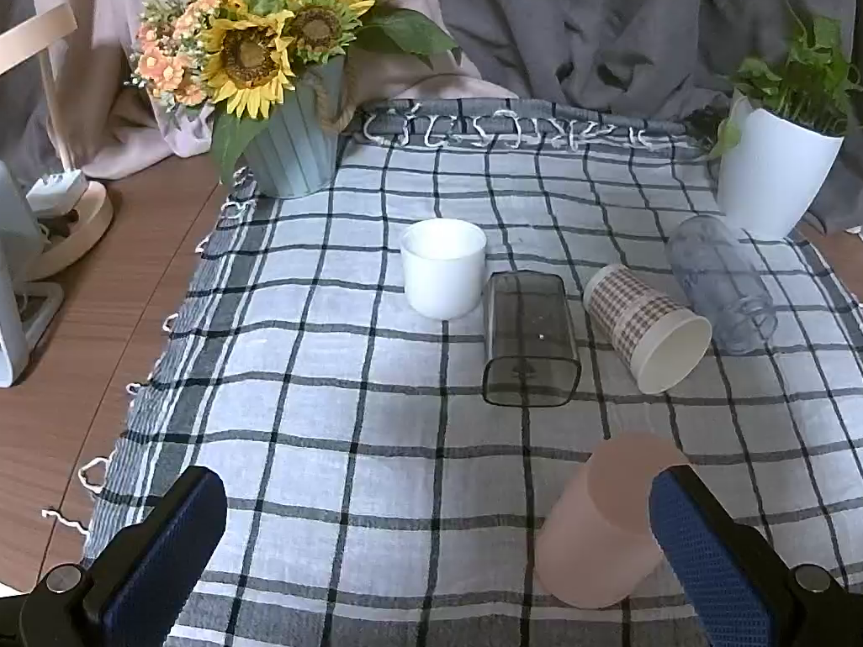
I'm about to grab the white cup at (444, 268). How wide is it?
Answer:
roughly 6.4 centimetres
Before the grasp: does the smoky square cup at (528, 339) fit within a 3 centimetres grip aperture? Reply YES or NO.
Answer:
NO
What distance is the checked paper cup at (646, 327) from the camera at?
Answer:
roughly 34.6 centimetres
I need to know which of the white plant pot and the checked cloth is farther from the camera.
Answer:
the white plant pot
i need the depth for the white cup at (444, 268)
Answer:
roughly 38.1 centimetres
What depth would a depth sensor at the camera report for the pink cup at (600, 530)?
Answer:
roughly 21.1 centimetres
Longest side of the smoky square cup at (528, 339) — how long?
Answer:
roughly 10.3 centimetres
